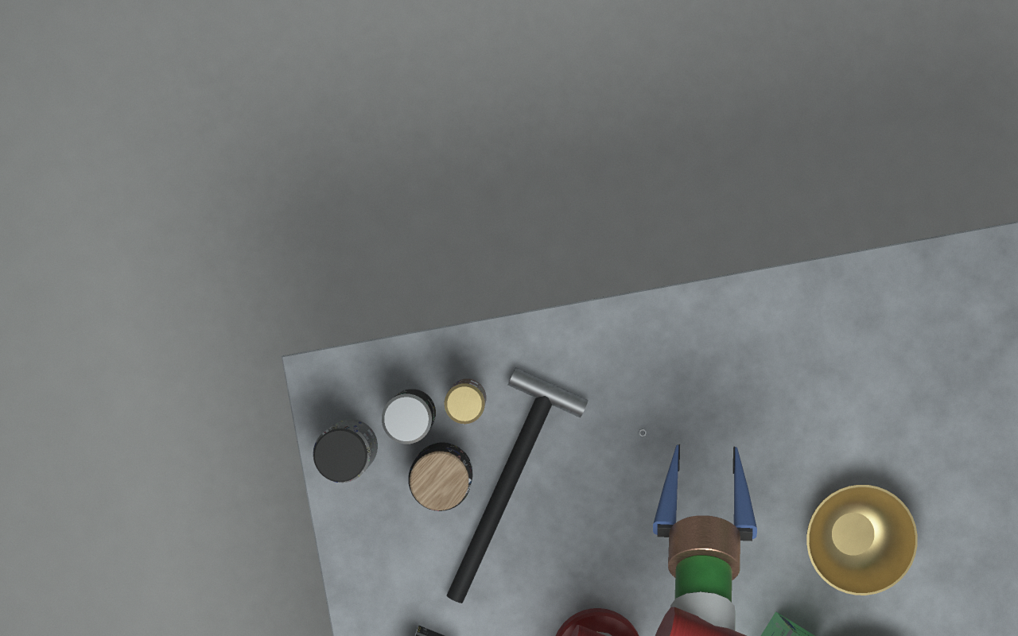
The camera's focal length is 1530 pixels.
* **grip width for the can at 465,401:** 5cm
* **the bowl at 861,540 breadth:** 15cm
* **range the can at 465,401 to the hammer at 512,470:** 16cm
